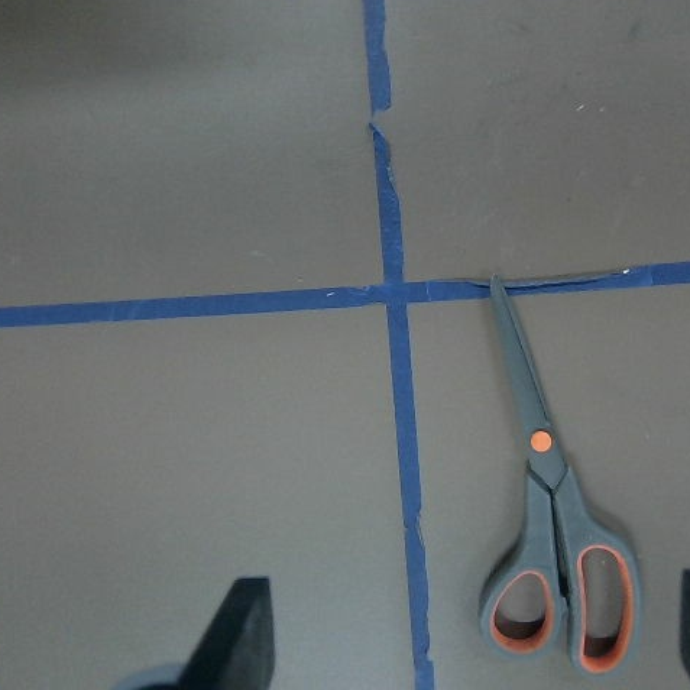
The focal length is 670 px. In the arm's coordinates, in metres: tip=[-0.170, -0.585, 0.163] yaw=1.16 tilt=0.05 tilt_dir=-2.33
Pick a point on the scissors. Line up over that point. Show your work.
Scissors: at (561, 538)
Going straight down, the gripper lands at: (466, 434)
Error right in the image: about 0.045 m
Error up in the image: about -0.050 m
Image right, in the arm's axes = (cos(yaw), sin(yaw)) = (cos(1.16), sin(1.16)) = (0.399, 0.917)
Image up, in the arm's axes = (-sin(yaw), cos(yaw)) = (-0.917, 0.399)
Move = error right * image right + error up * image up = 0.045 * (0.399, 0.917) + (-0.050) * (-0.917, 0.399) = (0.064, 0.021) m
New position = tip + move = (-0.170, -0.585) + (0.064, 0.021) = (-0.106, -0.564) m
Distance to move = sqrt(0.064^2 + 0.021^2) = 0.067 m
Lined up to begin with (within 0.02 m)? 0.067 >= 0.02, so no
